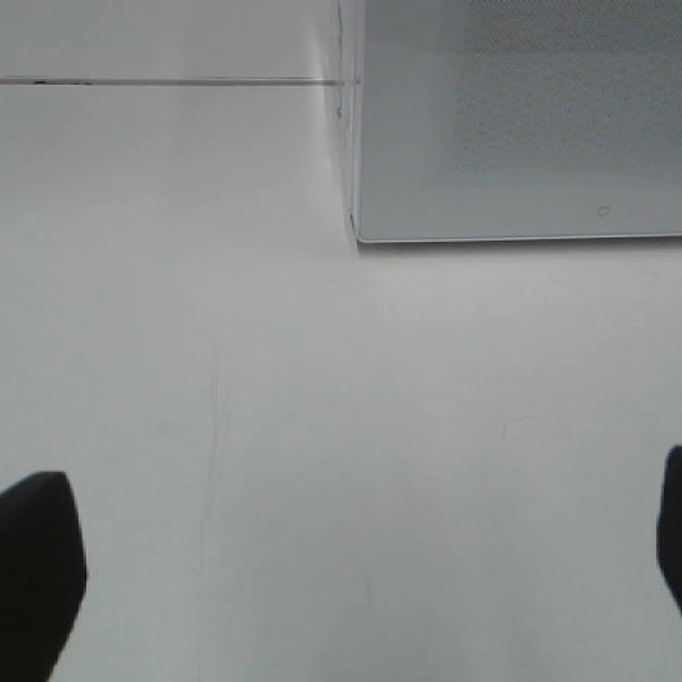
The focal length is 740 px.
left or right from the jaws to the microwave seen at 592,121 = right
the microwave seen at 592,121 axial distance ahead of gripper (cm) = 38.1
